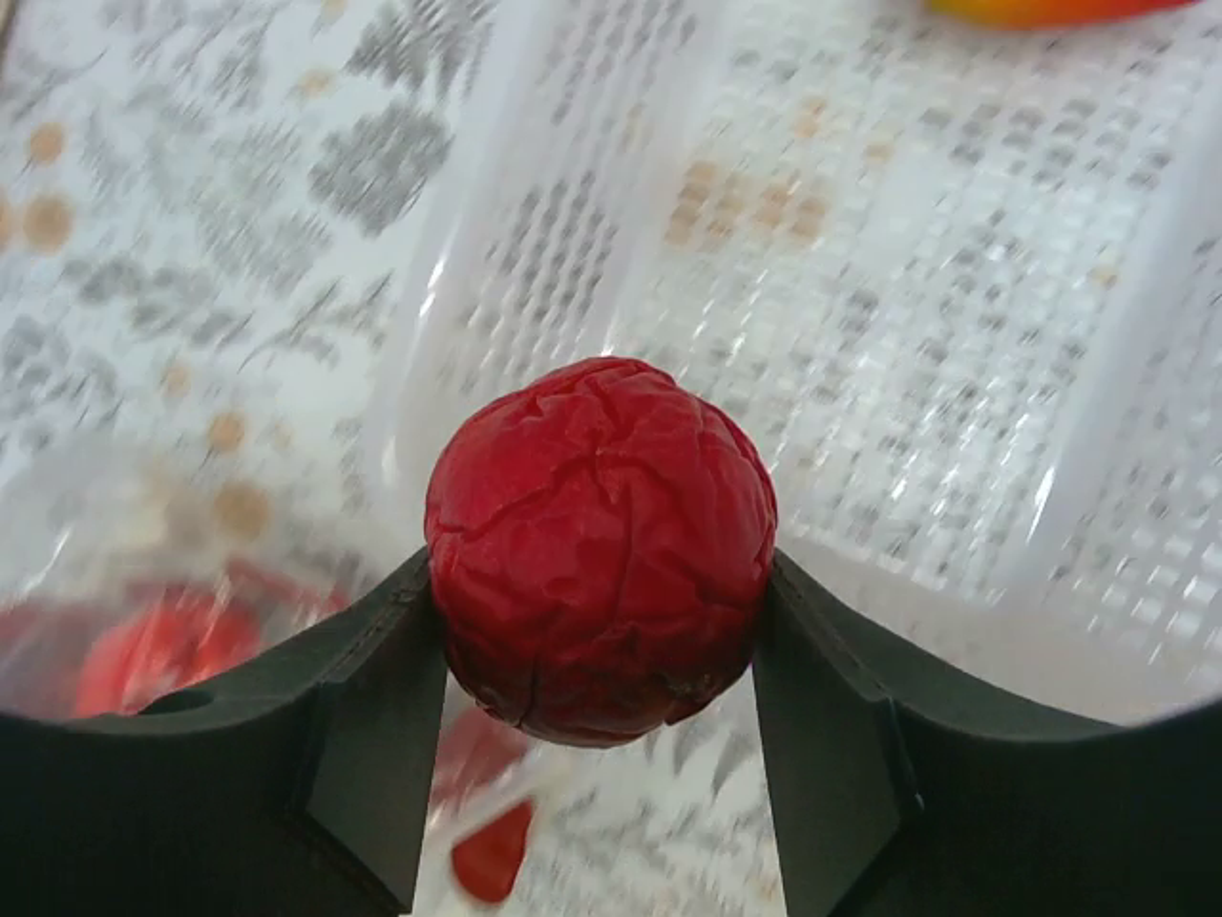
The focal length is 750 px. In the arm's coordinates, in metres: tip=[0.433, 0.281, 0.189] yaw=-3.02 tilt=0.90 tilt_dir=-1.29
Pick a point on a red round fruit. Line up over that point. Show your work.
Red round fruit: at (600, 514)
Where the gripper would land: (604, 563)
Error right in the picture ≈ 0.008 m
Error up in the picture ≈ 0.012 m
Picture right, in the arm's axes = (cos(yaw), sin(yaw)) = (cos(-3.02), sin(-3.02)) = (-0.993, -0.121)
Picture up, in the arm's axes = (-sin(yaw), cos(yaw)) = (0.121, -0.993)
Move = error right × picture right + error up × picture up = 0.008 × (-0.993, -0.121) + 0.012 × (0.121, -0.993) = (-0.006, -0.013) m
New position = tip + move = (0.433, 0.281) + (-0.006, -0.013) = (0.427, 0.268) m
Length of the move = √((-0.006)² + (-0.013)²) = 0.014 m
Lined up before moving (within 0.02 m)? 0.014 < 0.02, so yes
